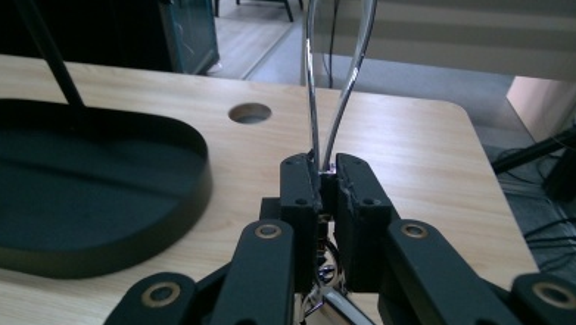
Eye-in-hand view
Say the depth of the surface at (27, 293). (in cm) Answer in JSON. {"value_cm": 19.5}
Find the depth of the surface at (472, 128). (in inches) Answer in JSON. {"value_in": 13.8}
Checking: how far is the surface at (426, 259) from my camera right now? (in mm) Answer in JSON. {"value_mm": 63}
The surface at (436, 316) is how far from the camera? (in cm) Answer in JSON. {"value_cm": 5.0}
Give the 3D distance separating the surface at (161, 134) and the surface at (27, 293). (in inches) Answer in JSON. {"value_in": 6.2}
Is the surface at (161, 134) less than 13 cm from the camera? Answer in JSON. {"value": false}
